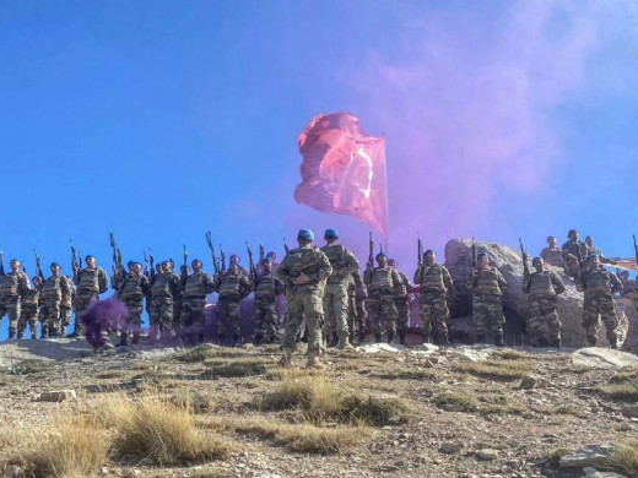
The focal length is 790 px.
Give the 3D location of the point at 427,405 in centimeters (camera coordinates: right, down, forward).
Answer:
(116, 177, 834)

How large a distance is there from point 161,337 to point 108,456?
1055 cm

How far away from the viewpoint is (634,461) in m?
5.78

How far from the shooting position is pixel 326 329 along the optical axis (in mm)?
14978

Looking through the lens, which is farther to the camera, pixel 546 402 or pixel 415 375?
pixel 415 375

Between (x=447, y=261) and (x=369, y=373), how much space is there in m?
10.5

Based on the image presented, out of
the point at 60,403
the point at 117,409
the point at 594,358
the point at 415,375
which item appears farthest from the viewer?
the point at 594,358

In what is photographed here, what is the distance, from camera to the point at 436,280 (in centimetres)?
1605

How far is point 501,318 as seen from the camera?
53.3 ft

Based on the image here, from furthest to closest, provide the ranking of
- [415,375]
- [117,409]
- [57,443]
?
[415,375], [117,409], [57,443]

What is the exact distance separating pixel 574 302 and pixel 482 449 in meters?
12.5

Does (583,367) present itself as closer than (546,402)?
No

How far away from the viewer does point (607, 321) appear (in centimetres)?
1605

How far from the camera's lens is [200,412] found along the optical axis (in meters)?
7.93

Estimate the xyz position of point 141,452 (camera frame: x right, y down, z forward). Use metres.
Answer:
(-1.41, 1.71, 6.32)

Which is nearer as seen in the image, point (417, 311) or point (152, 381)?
point (152, 381)

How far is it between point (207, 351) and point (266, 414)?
5.00 metres

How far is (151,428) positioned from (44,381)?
505 centimetres

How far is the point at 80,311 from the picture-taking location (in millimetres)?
17141

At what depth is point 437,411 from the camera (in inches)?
315

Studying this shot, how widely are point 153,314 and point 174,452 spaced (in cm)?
1088

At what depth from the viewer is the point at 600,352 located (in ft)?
46.9

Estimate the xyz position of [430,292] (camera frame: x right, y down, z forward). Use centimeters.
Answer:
(228, 110, 1611)
